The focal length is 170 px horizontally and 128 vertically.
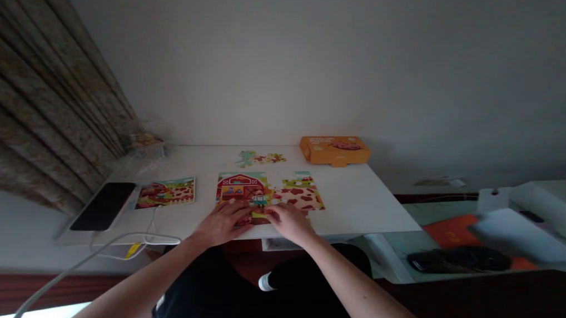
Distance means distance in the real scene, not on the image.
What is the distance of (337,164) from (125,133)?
2.388 feet

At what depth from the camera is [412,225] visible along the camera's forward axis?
1.709 feet

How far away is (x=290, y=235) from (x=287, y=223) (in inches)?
1.22

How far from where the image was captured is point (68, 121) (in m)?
0.32

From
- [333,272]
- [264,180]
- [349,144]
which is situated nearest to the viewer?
[333,272]

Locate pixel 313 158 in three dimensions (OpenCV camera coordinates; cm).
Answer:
(10.5, 0.2, 64.3)

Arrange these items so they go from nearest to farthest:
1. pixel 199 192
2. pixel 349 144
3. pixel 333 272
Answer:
1. pixel 333 272
2. pixel 199 192
3. pixel 349 144

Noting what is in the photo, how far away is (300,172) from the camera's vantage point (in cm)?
61.7

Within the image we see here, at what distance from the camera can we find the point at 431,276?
617 millimetres

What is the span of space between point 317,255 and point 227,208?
23.5cm

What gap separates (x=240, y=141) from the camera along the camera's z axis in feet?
2.20

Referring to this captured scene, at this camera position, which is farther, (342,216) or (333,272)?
(342,216)

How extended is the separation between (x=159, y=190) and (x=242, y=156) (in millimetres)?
314

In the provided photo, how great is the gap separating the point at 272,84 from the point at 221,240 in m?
0.72

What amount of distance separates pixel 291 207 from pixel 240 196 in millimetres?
164

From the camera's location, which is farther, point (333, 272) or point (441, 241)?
point (441, 241)

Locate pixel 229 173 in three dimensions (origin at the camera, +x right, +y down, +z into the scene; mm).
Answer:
(-181, 66, 560)

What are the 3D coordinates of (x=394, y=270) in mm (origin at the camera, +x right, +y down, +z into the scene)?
(399, 545, 673)

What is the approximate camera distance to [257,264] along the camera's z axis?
914 mm

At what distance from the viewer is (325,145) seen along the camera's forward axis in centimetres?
68.5

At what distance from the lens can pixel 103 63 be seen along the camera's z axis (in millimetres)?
374

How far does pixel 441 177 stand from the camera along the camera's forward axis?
1.25 meters

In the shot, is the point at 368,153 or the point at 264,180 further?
the point at 368,153
